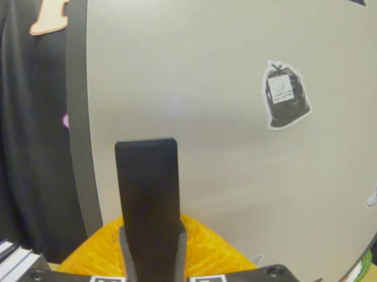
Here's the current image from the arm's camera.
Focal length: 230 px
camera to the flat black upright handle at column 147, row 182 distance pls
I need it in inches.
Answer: Close to 4.3 inches.
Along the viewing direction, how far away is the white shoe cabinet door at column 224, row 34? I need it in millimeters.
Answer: Somewhere near 139 millimeters.
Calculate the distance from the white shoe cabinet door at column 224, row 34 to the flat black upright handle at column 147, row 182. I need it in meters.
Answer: My estimate is 0.117 meters.
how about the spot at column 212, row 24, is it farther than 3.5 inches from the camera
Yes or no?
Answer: yes
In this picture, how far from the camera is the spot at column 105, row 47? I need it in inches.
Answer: Approximately 5.0 inches.
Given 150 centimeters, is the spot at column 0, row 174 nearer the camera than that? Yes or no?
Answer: yes
